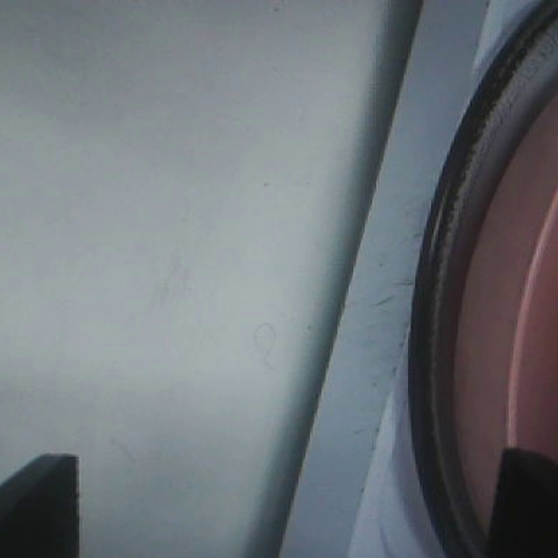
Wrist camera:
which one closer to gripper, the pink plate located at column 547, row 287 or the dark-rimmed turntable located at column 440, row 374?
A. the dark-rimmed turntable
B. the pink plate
A
